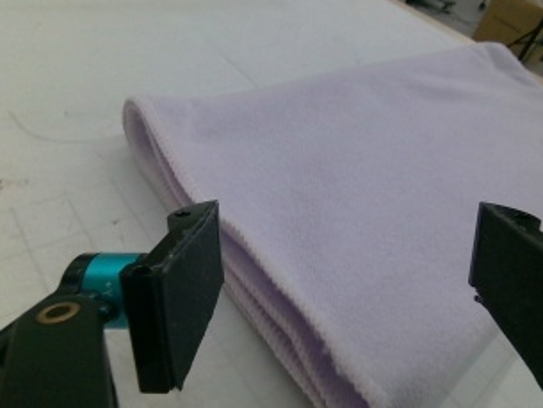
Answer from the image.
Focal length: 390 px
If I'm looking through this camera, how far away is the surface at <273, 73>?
Depth: 29.9 centimetres.
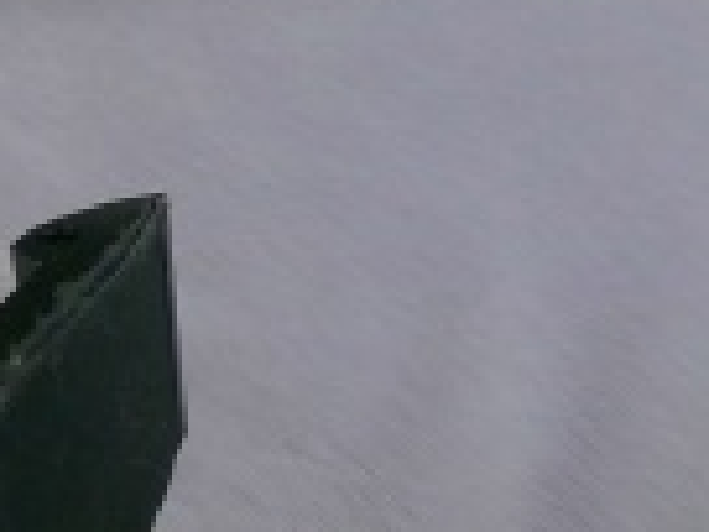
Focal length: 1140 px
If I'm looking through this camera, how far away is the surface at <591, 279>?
Depth: 20.8 centimetres.
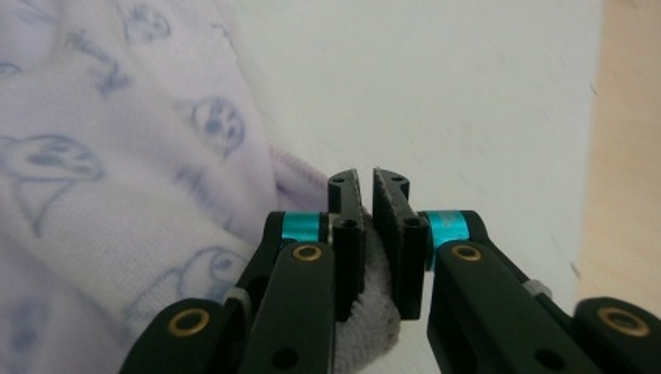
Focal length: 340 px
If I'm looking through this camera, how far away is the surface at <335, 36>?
Depth: 18.1 centimetres.
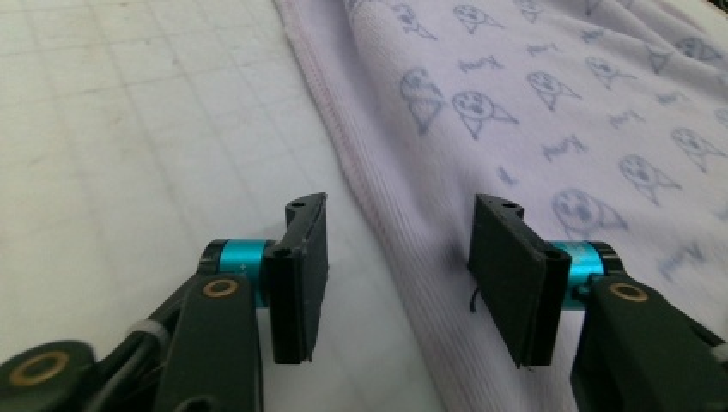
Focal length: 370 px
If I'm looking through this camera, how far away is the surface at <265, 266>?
Depth: 6.9 centimetres.
